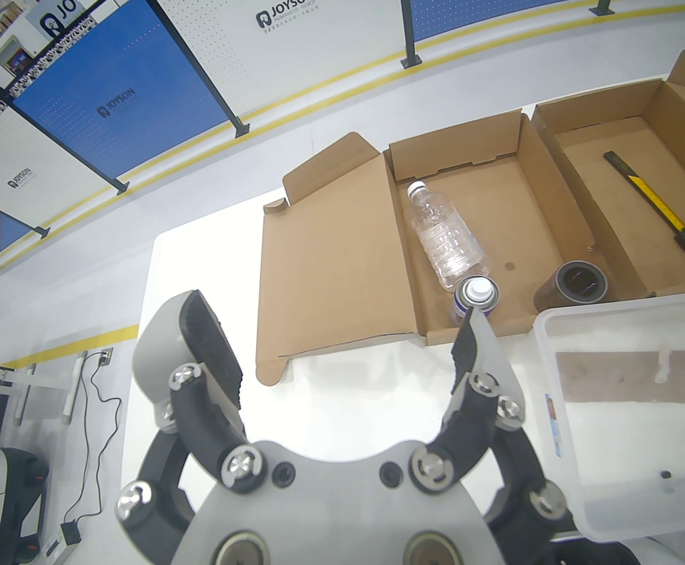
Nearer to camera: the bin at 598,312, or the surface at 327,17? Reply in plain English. Going with the bin at 598,312.
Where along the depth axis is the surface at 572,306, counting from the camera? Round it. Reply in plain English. I'd say 27 centimetres.
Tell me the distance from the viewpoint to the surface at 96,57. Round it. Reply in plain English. 159 centimetres or so.
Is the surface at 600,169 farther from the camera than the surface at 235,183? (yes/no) No.
